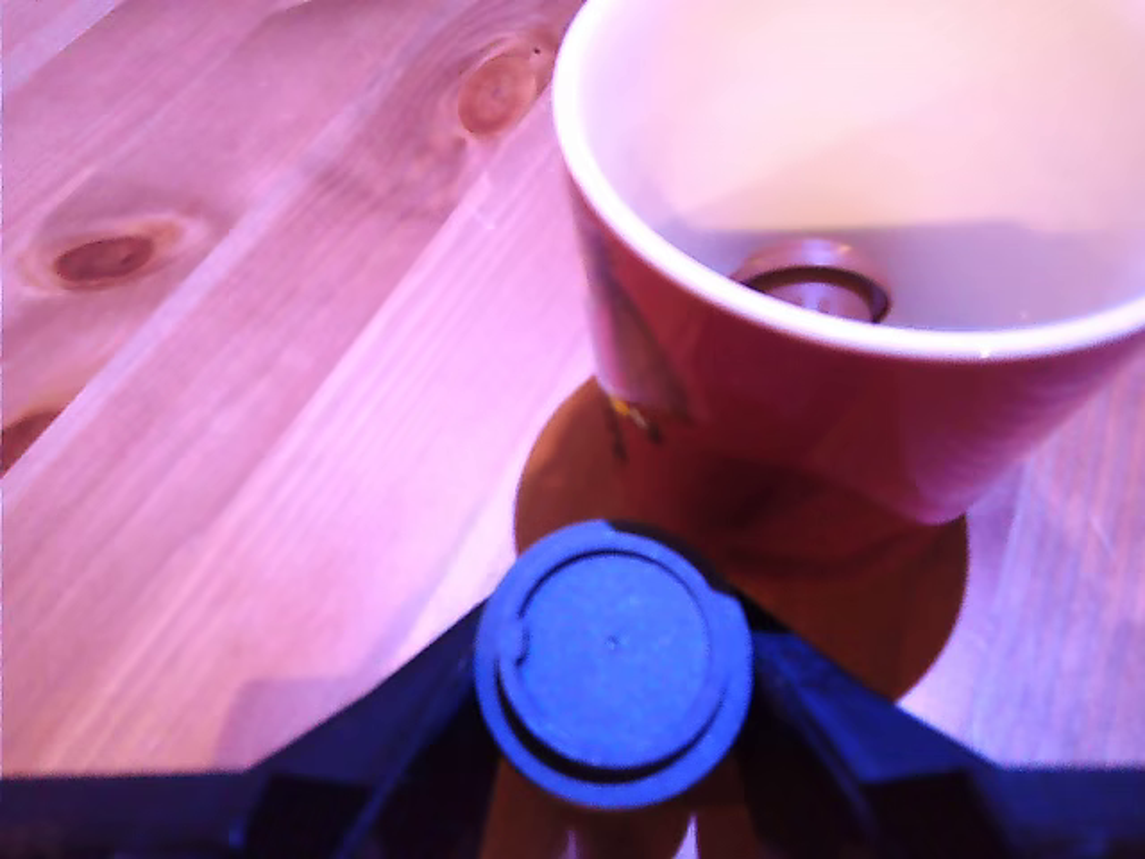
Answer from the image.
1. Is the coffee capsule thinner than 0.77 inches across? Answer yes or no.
No.
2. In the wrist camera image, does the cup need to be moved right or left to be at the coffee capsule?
Left.
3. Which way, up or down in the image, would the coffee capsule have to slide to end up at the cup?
Up.
